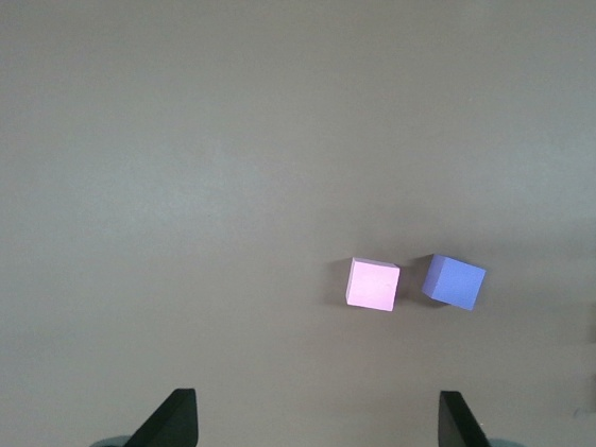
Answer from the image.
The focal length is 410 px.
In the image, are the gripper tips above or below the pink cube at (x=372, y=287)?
below
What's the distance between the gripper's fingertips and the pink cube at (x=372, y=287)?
0.400 m
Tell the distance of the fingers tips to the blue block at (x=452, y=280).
0.433 m
